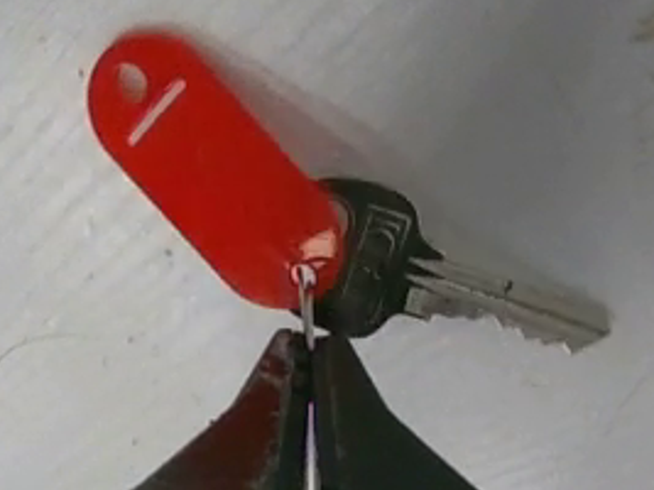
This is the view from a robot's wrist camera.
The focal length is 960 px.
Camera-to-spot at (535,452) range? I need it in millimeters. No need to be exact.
around 172 mm

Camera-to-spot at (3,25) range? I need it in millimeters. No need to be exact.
around 148 mm

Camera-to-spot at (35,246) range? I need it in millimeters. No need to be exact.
around 174 mm

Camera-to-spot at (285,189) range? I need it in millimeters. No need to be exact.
around 144 mm

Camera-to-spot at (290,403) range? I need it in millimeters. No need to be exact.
around 109 mm

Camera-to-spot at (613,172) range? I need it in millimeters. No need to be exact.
around 136 mm

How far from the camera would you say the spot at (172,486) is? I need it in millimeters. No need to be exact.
around 85 mm

